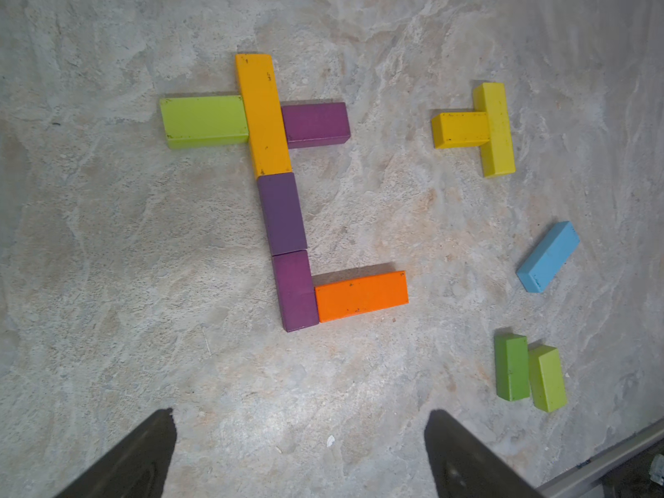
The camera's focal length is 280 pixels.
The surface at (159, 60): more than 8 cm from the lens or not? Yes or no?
Yes
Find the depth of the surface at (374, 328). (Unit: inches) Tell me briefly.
Along the camera's viewing axis, the surface at (374, 328) is 10.2 in out.
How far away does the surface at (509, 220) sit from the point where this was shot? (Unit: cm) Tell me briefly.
Along the camera's viewing axis, the surface at (509, 220) is 33.0 cm out.
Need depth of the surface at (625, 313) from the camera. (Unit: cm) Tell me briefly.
Along the camera's viewing axis, the surface at (625, 313) is 39.9 cm out.
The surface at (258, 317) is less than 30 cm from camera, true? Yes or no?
Yes
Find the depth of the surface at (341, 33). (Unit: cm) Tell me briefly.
The z-distance from the camera to the surface at (341, 33) is 26.5 cm.
